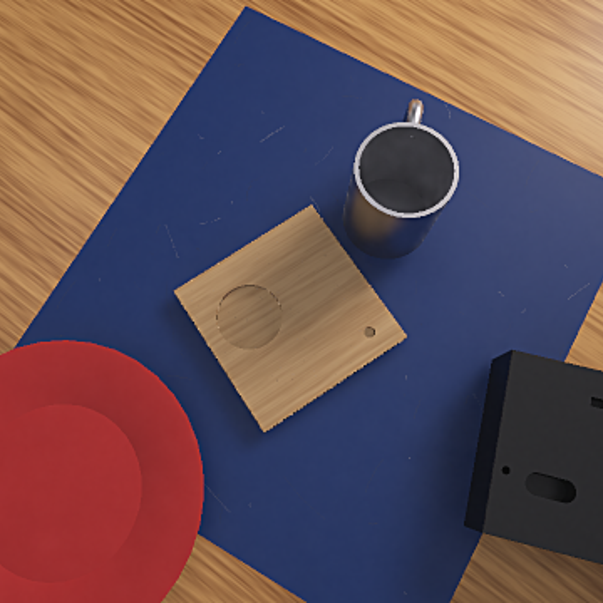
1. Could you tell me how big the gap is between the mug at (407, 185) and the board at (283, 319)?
1 centimetre
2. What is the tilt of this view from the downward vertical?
14 deg
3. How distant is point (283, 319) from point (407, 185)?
15 centimetres
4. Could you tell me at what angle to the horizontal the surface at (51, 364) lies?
11 deg
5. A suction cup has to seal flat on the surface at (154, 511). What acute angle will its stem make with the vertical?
19 deg
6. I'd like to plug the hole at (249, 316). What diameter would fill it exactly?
5 centimetres
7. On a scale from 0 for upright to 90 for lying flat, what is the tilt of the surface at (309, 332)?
90 deg
